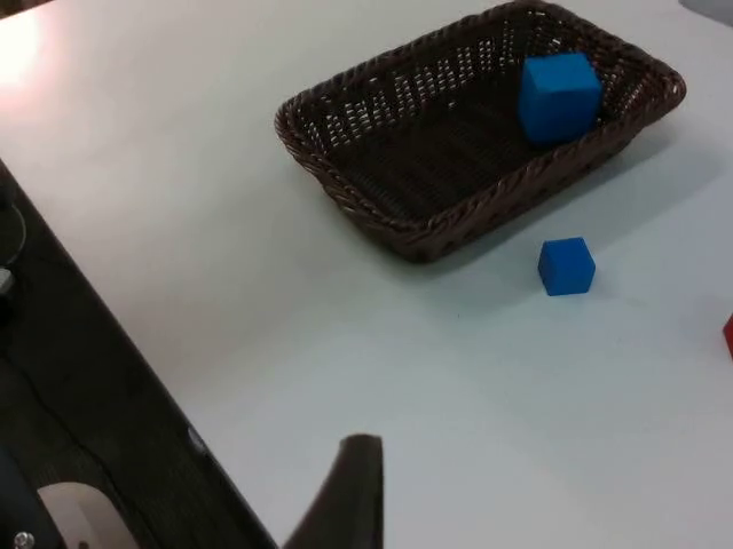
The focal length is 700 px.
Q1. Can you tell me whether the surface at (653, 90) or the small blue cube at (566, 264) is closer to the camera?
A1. Pretty sure it's the small blue cube at (566, 264).

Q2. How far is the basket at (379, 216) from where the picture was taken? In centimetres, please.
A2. Roughly 48.6 cm from the viewpoint.

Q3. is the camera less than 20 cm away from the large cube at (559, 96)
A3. nope

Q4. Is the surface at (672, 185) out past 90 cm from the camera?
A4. nope

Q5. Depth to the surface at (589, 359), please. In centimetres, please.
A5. Maybe 47.4 cm.

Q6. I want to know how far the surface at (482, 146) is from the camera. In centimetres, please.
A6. Looks like 60.9 cm.

